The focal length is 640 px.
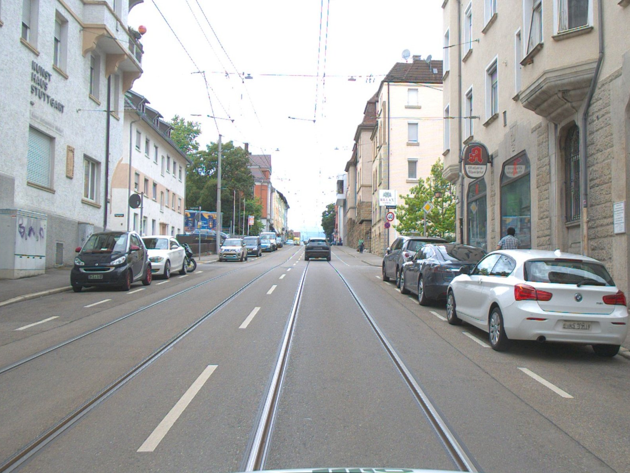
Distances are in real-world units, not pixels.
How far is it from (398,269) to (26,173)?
1184 centimetres

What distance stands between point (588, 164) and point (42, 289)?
1356cm

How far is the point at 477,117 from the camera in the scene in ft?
78.2

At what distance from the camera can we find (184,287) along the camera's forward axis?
18242 millimetres

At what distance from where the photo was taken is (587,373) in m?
7.56

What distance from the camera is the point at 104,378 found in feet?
22.0

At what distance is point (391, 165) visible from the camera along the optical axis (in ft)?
187

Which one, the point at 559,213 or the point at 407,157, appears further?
the point at 407,157

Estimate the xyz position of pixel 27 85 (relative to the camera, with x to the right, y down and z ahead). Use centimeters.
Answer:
(-875, -438, 1952)

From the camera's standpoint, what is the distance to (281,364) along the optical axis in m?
7.59

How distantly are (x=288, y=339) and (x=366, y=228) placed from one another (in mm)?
68103

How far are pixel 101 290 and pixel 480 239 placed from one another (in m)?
14.7

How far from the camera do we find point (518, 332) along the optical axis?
8.61 m

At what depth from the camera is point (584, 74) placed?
13996mm

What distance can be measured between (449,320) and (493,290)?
109 inches

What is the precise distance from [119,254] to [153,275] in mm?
2258

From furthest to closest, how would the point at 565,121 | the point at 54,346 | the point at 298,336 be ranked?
the point at 565,121
the point at 298,336
the point at 54,346

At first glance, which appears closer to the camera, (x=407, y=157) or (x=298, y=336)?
(x=298, y=336)

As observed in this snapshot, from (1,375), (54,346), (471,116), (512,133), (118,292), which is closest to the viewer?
(1,375)

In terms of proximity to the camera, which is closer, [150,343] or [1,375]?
[1,375]

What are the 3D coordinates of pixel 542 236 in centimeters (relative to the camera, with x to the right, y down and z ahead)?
(619, 0, 1714)

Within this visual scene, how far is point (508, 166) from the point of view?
71.4ft

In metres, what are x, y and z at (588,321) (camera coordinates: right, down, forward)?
(3.63, 1.07, 8.36)
